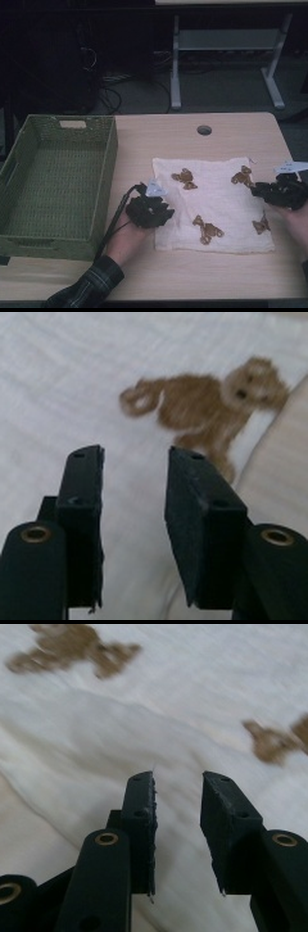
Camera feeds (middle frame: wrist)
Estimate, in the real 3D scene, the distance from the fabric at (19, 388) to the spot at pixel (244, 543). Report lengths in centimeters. 14.5 cm
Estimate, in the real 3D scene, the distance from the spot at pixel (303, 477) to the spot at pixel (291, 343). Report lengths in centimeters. 7.7 cm
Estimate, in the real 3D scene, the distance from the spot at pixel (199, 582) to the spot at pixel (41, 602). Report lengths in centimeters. 3.5 cm
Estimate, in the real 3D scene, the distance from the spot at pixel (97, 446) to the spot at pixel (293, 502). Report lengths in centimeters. 8.8 cm
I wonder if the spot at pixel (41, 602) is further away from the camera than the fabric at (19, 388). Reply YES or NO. NO
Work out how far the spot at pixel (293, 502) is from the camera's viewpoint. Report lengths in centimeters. 15.4 cm
